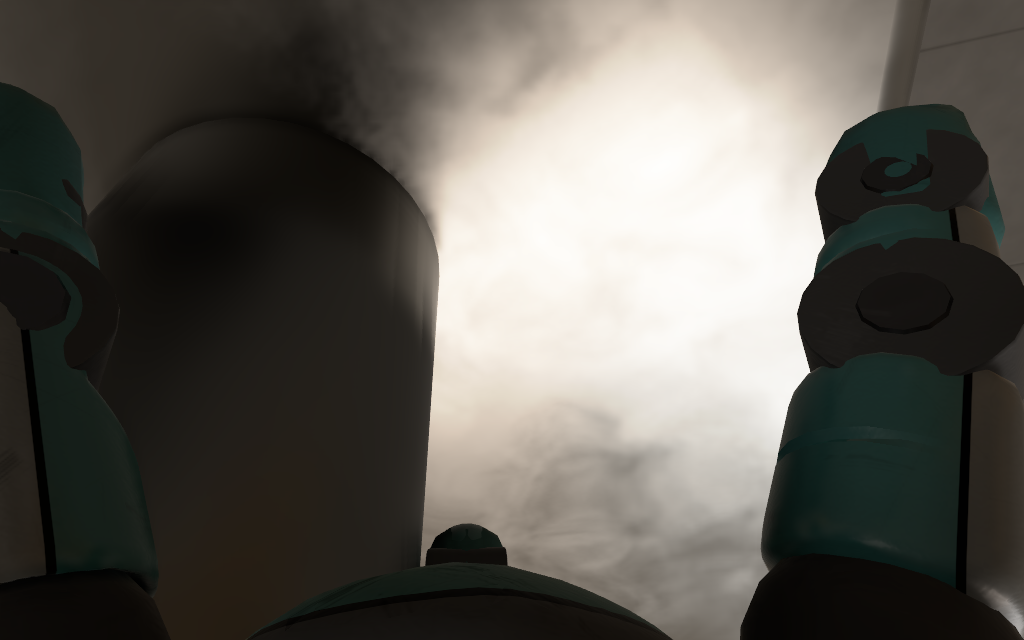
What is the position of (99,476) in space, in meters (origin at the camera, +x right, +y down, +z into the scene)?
(-0.040, 0.015, 0.060)

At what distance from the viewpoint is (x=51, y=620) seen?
5.0 cm

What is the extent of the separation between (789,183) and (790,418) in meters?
0.189

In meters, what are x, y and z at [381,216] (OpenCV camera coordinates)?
(-0.043, -0.034, 0.203)

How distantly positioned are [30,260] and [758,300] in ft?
0.858

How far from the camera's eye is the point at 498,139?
0.219 m

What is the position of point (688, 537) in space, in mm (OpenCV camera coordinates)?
(115, 142, 404)

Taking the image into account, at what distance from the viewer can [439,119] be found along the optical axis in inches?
8.40

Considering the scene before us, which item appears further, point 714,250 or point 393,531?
point 714,250

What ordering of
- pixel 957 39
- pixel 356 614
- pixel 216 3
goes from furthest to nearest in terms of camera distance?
1. pixel 957 39
2. pixel 216 3
3. pixel 356 614

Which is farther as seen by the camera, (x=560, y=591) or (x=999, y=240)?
(x=999, y=240)

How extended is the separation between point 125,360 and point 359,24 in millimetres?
125

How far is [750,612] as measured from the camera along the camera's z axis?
0.062 metres

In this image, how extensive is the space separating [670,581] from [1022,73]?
109.1cm

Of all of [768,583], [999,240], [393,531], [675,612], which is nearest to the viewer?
[768,583]

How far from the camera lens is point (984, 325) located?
0.216ft

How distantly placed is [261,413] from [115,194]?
0.345ft

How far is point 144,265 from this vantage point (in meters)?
0.145

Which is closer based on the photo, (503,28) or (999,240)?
(999,240)

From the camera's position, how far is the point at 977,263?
0.233ft

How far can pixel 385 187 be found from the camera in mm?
217

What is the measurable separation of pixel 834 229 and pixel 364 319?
11.5 centimetres

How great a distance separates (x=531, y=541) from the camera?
0.398 meters
